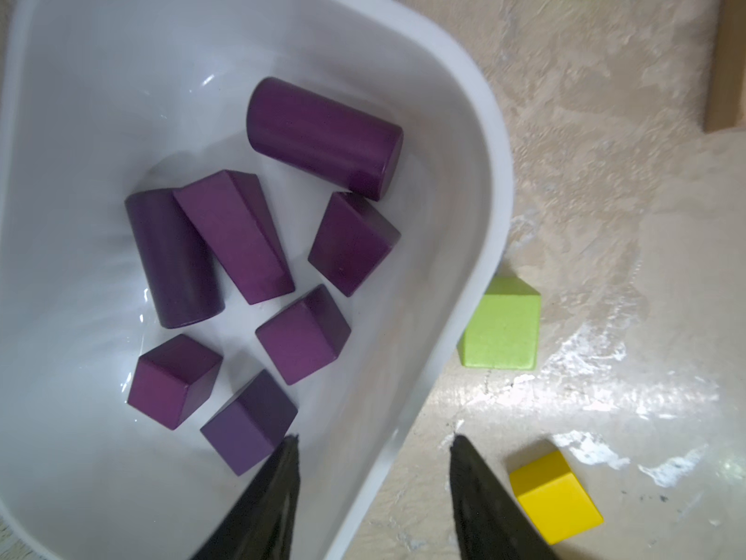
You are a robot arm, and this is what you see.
Sweeping a vertical line from the image's left edge toward its right, would it reach the purple bar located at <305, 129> before the purple cube located at <174, 378>?
no
If the robot clears objects from right to left in the image, which does it pick first, the purple bar or the yellow block located at <556, 504>?
the yellow block
If objects were handed over in order from the top of the image to the bottom, which of the yellow block located at <556, 504> or the purple cube located at <174, 378> would be handed over first?
the purple cube
If the gripper ignored the item closer to the image's top edge, which of the purple cube located at <174, 378> or the purple bar would it pick?
the purple cube
Would pushing the purple cube located at <174, 378> to the left, as seen from the camera, move it toward the yellow block located at <556, 504>?
no
